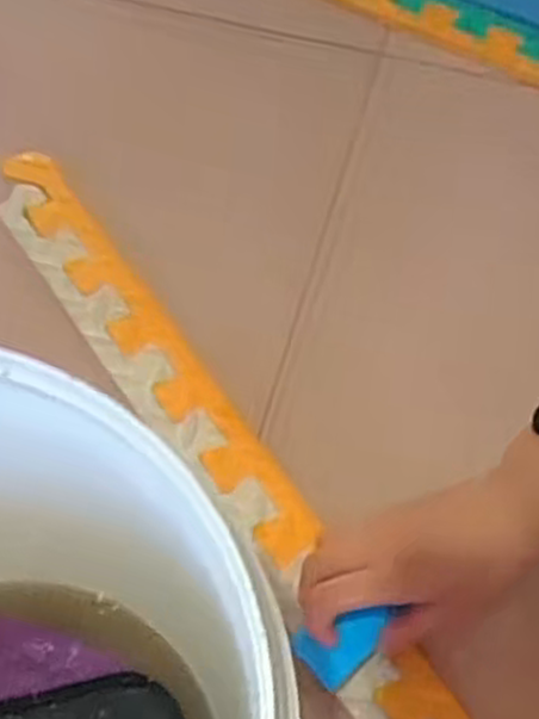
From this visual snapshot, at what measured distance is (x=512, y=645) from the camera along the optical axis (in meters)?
0.623

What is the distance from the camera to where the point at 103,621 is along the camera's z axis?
478 mm

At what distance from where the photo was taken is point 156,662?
1.541 feet

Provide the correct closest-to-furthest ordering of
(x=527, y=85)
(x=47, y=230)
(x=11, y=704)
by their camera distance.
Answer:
(x=11, y=704), (x=47, y=230), (x=527, y=85)

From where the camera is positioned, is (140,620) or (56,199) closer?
(140,620)

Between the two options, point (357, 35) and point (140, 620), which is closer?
point (140, 620)

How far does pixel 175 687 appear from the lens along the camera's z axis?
0.464 m

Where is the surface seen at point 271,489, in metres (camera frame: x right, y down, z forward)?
(0.001, 0.081, 0.564)

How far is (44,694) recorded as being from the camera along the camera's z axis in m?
0.459

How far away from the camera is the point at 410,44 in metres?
0.791

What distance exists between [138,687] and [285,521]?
0.449ft

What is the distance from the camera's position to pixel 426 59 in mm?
785

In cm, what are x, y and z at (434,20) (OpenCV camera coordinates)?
(13.9, -28.4, 80.2)

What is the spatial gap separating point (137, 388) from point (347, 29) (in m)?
0.385

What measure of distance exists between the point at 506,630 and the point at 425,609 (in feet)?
0.628

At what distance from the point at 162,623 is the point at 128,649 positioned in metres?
0.023

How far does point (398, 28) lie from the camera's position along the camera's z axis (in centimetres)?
79.9

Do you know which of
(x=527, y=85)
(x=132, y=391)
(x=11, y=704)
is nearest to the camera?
(x=11, y=704)

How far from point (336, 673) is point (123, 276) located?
31.5 centimetres

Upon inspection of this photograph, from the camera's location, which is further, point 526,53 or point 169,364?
point 526,53

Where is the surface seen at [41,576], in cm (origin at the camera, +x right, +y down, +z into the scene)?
(-12.1, 11.5, 47.9)

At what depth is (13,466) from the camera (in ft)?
1.254

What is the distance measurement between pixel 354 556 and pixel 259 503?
103 millimetres
